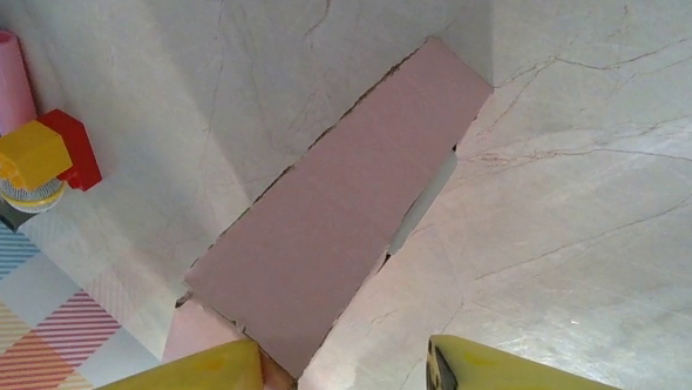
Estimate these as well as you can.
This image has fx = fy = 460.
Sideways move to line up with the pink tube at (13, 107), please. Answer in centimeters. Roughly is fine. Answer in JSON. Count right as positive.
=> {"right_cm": -26}
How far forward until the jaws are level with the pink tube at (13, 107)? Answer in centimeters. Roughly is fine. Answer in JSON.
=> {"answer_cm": 28}
